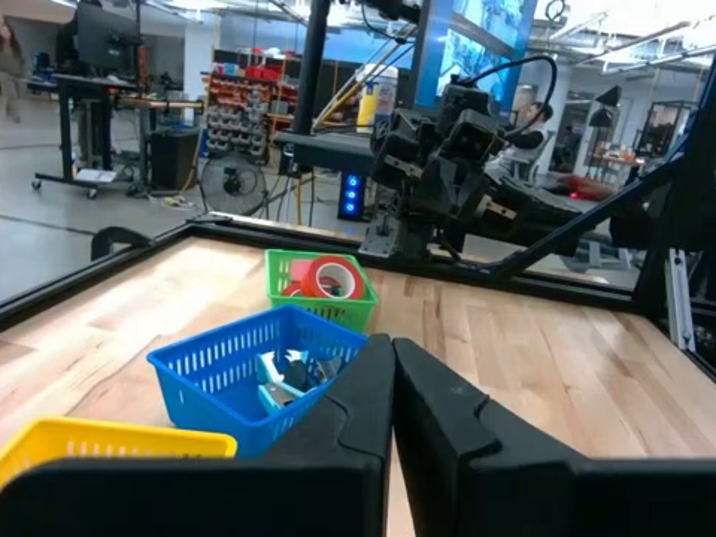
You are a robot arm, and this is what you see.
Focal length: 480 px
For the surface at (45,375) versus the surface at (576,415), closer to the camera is the surface at (45,375).
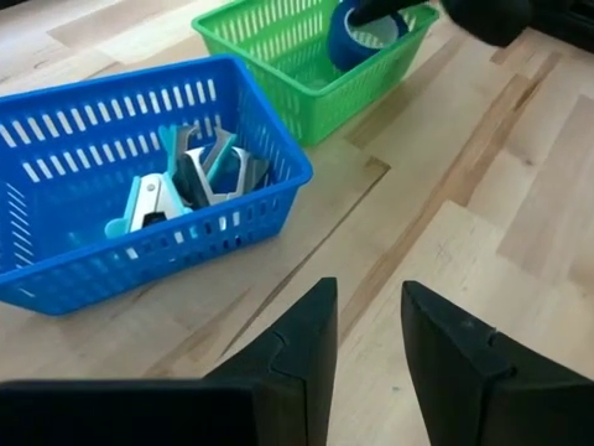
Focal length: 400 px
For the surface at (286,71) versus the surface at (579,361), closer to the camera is the surface at (579,361).
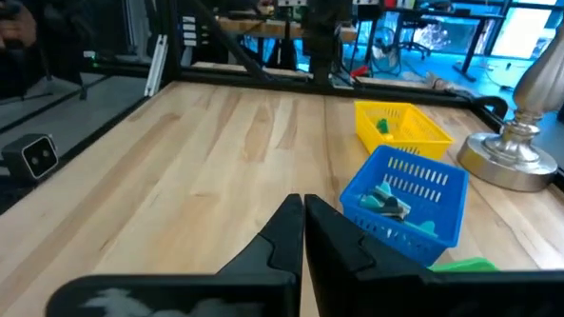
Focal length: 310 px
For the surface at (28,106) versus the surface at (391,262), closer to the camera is the surface at (391,262).
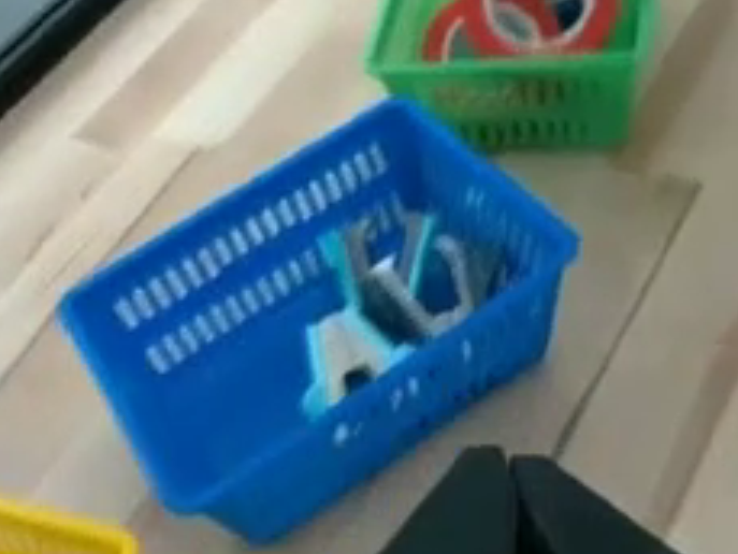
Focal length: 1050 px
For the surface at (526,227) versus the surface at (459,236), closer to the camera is the surface at (526,227).
